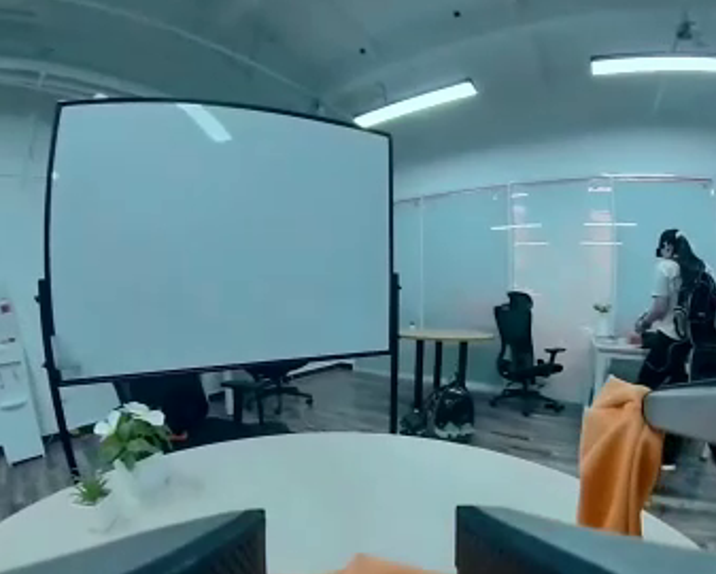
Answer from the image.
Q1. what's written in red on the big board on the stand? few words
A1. Nothing, the board is blank.

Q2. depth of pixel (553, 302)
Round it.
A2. Close to 3.1 metres.

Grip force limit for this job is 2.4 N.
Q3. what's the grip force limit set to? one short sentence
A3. The grip force limit is 2.4 N.

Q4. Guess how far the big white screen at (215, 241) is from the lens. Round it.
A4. Roughly 1.0 metres from the viewpoint.

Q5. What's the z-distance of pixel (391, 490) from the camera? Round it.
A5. About 0.4 metres.

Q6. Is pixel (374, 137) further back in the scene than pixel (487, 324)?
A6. No

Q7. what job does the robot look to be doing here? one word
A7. Cleaning

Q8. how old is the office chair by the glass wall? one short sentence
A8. Can't tell its age from the photo.

